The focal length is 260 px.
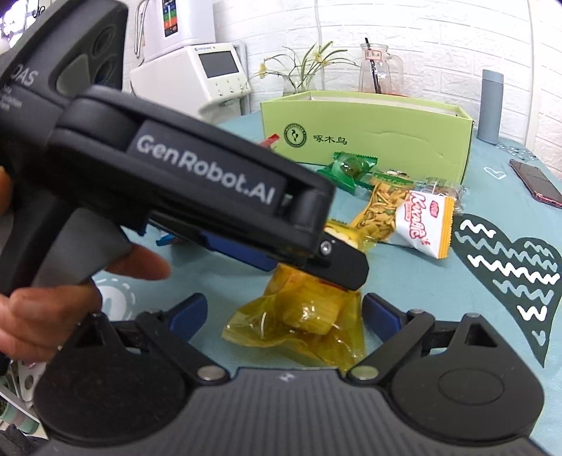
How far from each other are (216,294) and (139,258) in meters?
0.078

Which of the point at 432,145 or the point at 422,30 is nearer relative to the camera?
the point at 432,145

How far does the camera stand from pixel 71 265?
0.259 ft

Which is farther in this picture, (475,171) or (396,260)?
(475,171)

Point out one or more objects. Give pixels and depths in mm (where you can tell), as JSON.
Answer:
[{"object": "grey bottle", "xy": [492, 105], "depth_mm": 421}, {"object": "glass jug", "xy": [378, 70]}]

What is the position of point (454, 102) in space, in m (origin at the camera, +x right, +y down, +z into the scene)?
(0.470, -0.376, 0.574)

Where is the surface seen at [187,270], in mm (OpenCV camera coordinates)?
(-83, 30, 198)

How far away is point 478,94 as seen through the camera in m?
0.519

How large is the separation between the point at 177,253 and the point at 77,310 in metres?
0.137

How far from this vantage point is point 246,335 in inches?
4.90

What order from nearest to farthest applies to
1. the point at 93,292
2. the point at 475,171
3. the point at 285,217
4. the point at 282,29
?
the point at 285,217, the point at 93,292, the point at 475,171, the point at 282,29

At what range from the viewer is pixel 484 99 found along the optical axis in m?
0.431

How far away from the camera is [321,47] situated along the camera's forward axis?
0.670 meters

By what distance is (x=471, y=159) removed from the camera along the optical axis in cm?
36.2

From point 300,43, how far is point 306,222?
88.0cm

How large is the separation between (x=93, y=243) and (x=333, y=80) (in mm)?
834

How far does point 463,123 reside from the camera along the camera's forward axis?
22.2cm

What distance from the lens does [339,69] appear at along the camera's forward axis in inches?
27.28
